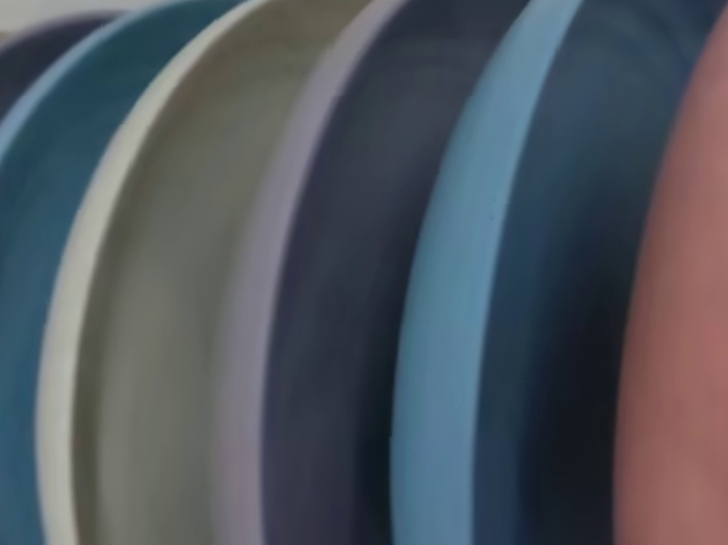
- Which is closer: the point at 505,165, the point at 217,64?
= point at 505,165
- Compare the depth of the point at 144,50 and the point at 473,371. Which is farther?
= point at 144,50
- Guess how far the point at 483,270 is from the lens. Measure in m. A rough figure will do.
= 0.15
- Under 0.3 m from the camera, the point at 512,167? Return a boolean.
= true
